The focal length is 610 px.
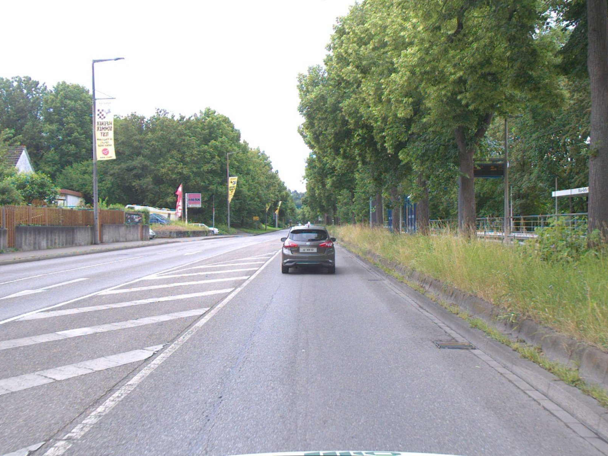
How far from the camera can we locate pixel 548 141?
41.9 m

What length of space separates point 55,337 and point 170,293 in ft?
18.1

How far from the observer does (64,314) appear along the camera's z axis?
412 inches

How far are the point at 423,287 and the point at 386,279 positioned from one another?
427 centimetres

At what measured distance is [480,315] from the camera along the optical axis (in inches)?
373

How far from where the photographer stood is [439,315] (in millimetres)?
10681

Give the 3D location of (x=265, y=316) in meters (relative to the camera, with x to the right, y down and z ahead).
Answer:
(-0.65, 1.44, 10.55)

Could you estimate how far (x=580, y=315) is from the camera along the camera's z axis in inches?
245

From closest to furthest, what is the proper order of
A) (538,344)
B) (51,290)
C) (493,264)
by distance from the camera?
(538,344)
(493,264)
(51,290)

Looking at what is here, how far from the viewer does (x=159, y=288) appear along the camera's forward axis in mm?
14999

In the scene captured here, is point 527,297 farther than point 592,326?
Yes

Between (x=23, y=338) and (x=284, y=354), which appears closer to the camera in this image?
(x=284, y=354)

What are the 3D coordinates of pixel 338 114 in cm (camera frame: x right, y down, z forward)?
(145, -450, 2557)

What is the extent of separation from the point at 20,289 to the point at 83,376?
9422 millimetres

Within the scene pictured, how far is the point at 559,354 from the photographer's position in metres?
6.57

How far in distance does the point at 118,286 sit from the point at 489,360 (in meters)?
10.5

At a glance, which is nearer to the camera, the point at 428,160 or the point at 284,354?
the point at 284,354

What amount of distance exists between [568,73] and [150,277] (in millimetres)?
12068

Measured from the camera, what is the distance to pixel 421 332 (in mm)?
9014

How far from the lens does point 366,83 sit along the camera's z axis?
57.9 feet

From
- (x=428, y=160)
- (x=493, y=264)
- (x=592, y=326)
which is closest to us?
(x=592, y=326)

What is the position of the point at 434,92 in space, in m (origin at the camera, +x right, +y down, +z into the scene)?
(3.16, -3.13, 14.76)

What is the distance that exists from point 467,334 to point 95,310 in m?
6.47
